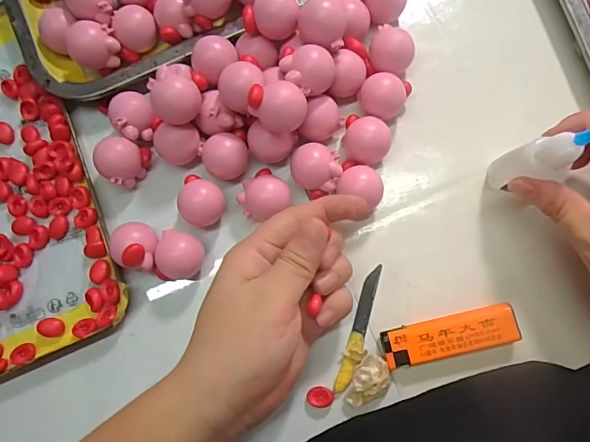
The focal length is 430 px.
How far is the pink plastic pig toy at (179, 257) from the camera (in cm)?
27.3
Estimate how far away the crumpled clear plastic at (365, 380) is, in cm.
25.8
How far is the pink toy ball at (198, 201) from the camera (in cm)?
27.7
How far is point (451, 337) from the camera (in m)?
0.257
